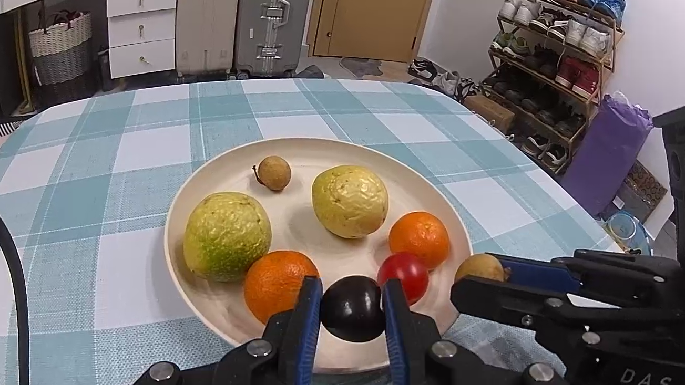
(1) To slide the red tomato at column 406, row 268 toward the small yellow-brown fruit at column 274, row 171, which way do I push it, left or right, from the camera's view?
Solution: left
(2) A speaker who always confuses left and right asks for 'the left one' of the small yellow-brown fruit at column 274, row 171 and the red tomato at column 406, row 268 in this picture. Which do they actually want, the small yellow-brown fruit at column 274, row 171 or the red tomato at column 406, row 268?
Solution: the red tomato
